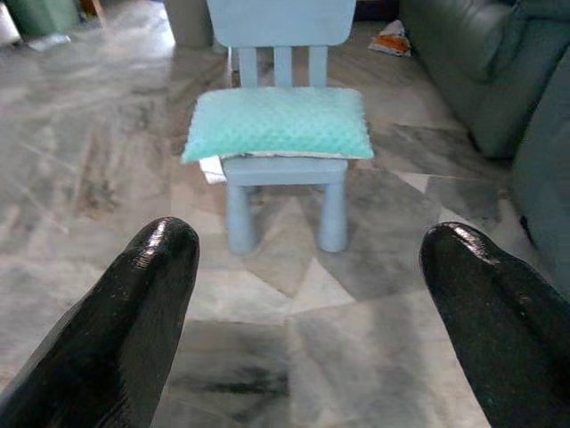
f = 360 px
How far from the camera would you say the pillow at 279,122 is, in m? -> The depth of the pillow at 279,122 is 0.782 m.
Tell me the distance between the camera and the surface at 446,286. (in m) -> By my estimate, the surface at 446,286 is 0.091 m from the camera.
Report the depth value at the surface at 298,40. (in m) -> The distance between the camera and the surface at 298,40 comes out to 0.856 m.
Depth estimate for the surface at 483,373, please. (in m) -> The camera sees the surface at 483,373 at a depth of 0.076 m.
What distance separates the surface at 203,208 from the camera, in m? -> From the viewpoint of this photo, the surface at 203,208 is 1.089 m away.
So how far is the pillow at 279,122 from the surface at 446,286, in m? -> The segment joining the pillow at 279,122 and the surface at 446,286 has a length of 0.727 m.
